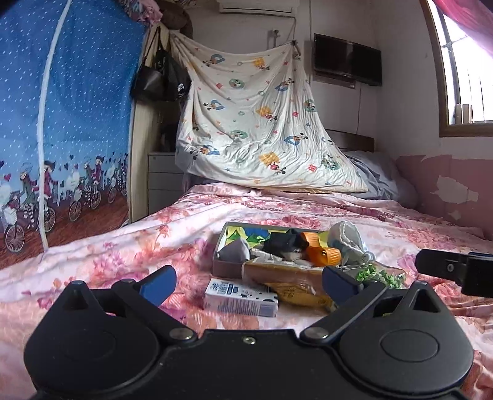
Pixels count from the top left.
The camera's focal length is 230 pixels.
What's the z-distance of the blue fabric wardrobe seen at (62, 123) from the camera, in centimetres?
65.6 centimetres.
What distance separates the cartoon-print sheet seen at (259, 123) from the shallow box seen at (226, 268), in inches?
58.4 inches.
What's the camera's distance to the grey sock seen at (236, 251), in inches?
18.7 inches.
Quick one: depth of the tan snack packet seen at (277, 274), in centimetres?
36.2 centimetres.
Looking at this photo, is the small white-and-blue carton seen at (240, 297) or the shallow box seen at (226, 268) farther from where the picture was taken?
The shallow box.
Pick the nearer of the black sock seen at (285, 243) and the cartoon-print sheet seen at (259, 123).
The black sock.
